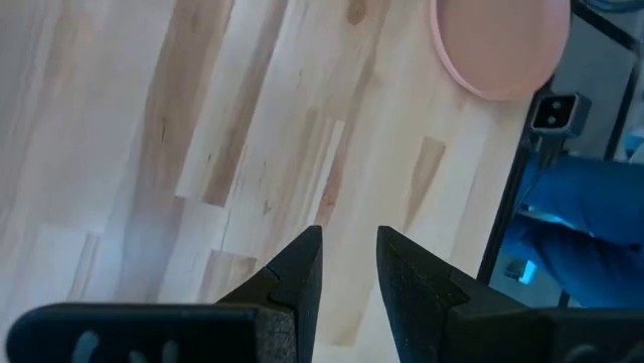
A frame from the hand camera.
- Find the depth of the pale pink plate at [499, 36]. Give it in inches.
- It's 14.8in away.
- Left or right of the claw is the pale pink plate?
- Should be right.
- What vertical jog, in the gripper frame, puts the fingertips in line with the pale pink plate (inches)?
- The pale pink plate is 3.5in up.
